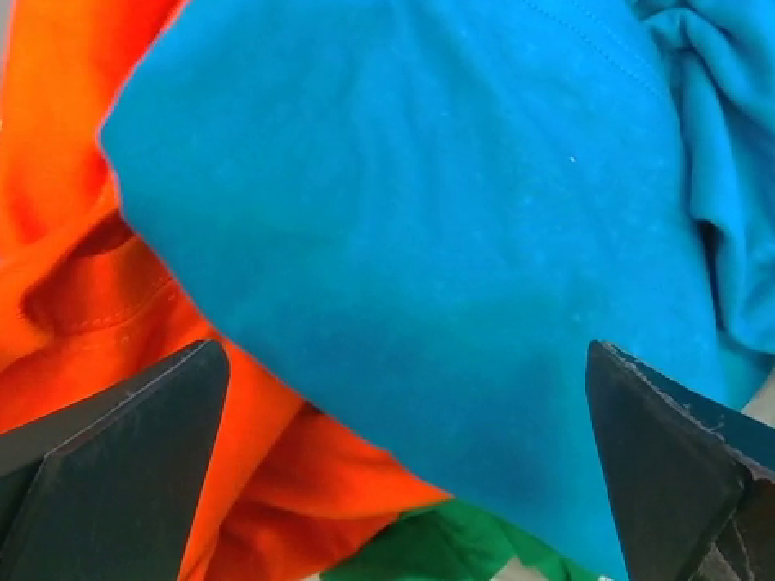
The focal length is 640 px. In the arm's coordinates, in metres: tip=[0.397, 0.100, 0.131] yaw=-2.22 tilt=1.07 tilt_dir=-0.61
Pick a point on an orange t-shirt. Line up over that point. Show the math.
Orange t-shirt: pixel (77, 308)
Spot straight below the gripper: (411, 359)
Error right in the picture ~ -0.080 m
Error up in the picture ~ 0.011 m
Picture right, in the arm's axes = (cos(yaw), sin(yaw)) = (cos(-2.22), sin(-2.22)) = (-0.605, -0.797)
Picture up, in the arm's axes = (-sin(yaw), cos(yaw)) = (0.797, -0.605)
Move = error right * picture right + error up * picture up = -0.080 * (-0.605, -0.797) + 0.011 * (0.797, -0.605) = (0.057, 0.057) m
New position = tip + move = (0.397, 0.100) + (0.057, 0.057) = (0.454, 0.157) m
Length of the move = sqrt(0.057**2 + 0.057**2) = 0.081 m
Lined up already (within 0.02 m)? 0.081 >= 0.02, so no
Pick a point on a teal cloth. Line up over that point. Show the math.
Teal cloth: pixel (430, 154)
Spot straight below the gripper: (411, 359)
Error right in the picture ~ 0.005 m
Error up in the picture ~ 0.054 m
Picture right, in the arm's axes = (cos(yaw), sin(yaw)) = (cos(-2.22), sin(-2.22)) = (-0.605, -0.797)
Picture up, in the arm's axes = (-sin(yaw), cos(yaw)) = (0.797, -0.605)
Move = error right * picture right + error up * picture up = 0.005 * (-0.605, -0.797) + 0.054 * (0.797, -0.605) = (0.040, -0.037) m
New position = tip + move = (0.397, 0.100) + (0.040, -0.037) = (0.437, 0.063) m
Length of the move = sqrt(0.040**2 + (-0.037)**2) = 0.054 m
Lined up already (within 0.02 m)? 0.054 >= 0.02, so no
